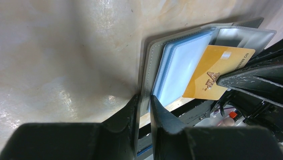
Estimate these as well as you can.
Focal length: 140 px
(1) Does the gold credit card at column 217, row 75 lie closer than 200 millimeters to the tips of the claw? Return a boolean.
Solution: True
